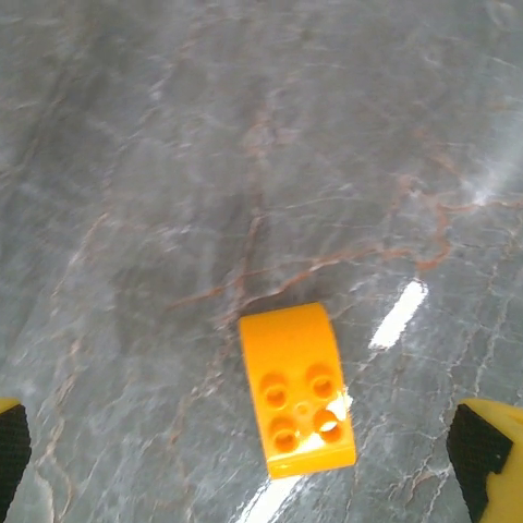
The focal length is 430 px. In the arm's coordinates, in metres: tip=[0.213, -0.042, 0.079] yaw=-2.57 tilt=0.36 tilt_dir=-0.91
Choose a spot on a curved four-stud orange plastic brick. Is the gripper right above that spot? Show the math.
Curved four-stud orange plastic brick: pixel (298, 388)
Going straight down, the gripper lands at: (243, 342)
Error right in the picture ≈ 0.019 m
Error up in the picture ≈ -0.015 m
Picture right, in the arm's axes = (cos(yaw), sin(yaw)) = (cos(-2.57), sin(-2.57)) = (-0.841, -0.541)
Picture up, in the arm's axes = (-sin(yaw), cos(yaw)) = (0.541, -0.841)
Move = error right × picture right + error up × picture up = 0.019 × (-0.841, -0.541) + (-0.015) × (0.541, -0.841) = (-0.024, 0.002) m
New position = tip + move = (0.213, -0.042) + (-0.024, 0.002) = (0.189, -0.040) m
Distance to move = √((-0.024)² + 0.002²) = 0.024 m
Lined up (within 0.02 m)? 0.024 ≥ 0.02, so no
